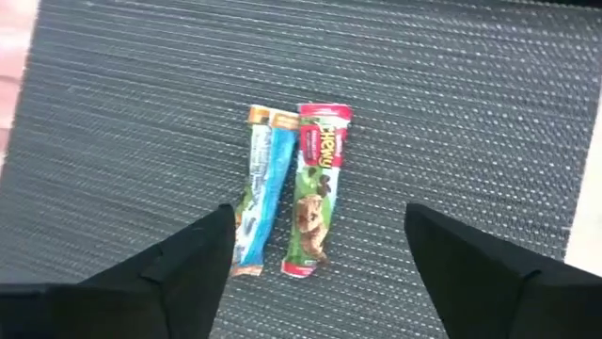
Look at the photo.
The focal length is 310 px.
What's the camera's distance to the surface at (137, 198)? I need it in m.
~0.272 meters
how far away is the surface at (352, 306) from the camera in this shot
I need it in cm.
~23.7 centimeters
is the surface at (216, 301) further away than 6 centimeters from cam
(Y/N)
Y
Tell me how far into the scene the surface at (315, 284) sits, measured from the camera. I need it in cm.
~24.3 centimeters
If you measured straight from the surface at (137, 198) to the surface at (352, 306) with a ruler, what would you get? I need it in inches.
~8.1 inches
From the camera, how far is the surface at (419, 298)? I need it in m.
~0.229 meters
